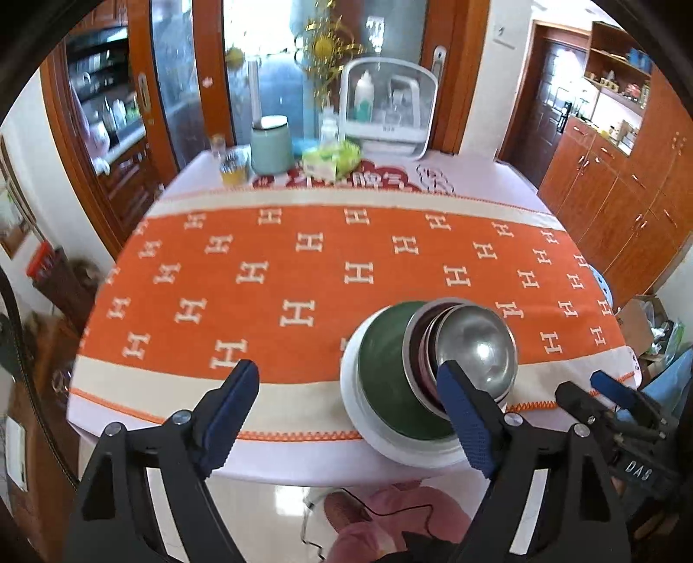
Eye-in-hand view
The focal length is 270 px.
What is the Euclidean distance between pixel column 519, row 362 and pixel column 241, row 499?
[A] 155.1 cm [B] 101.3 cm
B
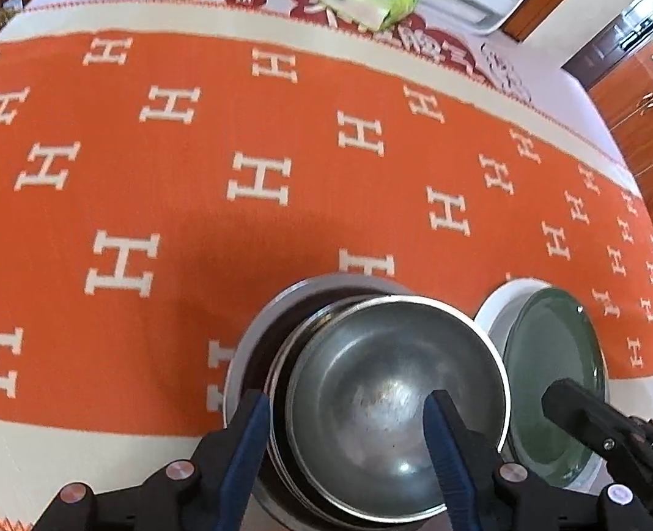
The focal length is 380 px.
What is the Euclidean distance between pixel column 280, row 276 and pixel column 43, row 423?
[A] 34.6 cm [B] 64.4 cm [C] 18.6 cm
C
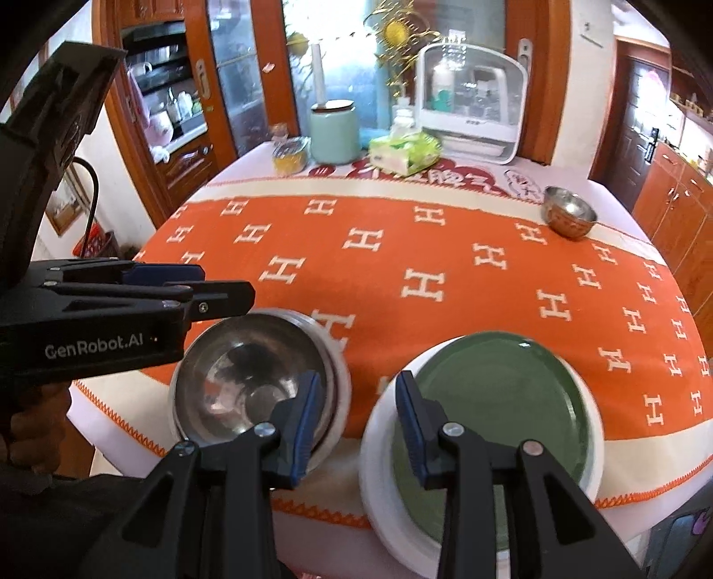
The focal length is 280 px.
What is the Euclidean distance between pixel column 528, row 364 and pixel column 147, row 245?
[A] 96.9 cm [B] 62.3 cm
B
